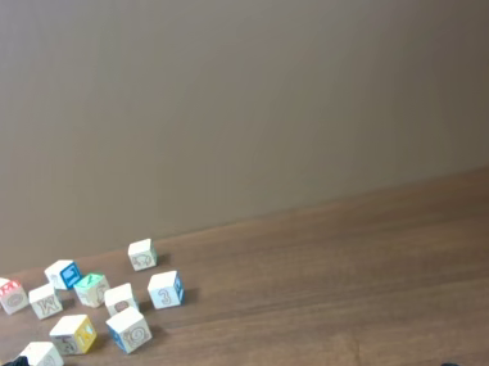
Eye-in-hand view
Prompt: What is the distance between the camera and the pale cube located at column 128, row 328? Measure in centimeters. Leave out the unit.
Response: 40.4

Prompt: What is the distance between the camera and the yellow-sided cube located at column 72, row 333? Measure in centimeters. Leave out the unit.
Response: 41.6

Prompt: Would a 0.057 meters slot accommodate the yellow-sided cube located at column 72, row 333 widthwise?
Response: Yes.

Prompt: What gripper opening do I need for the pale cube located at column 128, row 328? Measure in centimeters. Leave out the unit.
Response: 3.4

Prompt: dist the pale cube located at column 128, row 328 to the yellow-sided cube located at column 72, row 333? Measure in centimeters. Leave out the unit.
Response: 6.2

